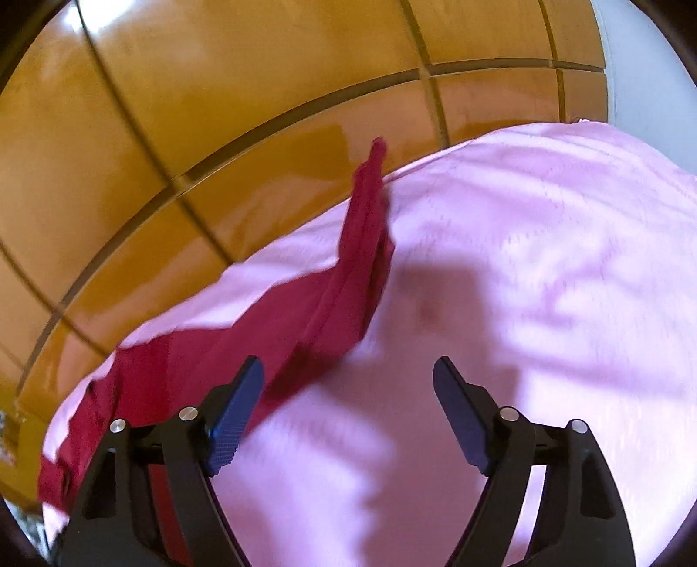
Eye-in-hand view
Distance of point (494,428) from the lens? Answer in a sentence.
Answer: The camera is separated from point (494,428) by 6.7 centimeters.
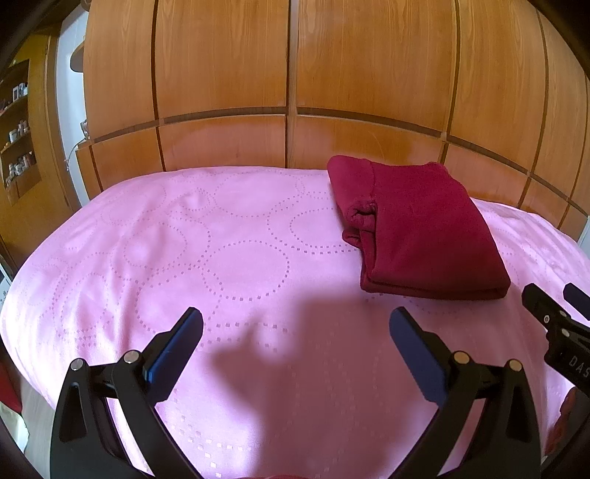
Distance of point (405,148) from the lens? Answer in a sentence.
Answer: The camera is separated from point (405,148) by 48.1 centimeters.
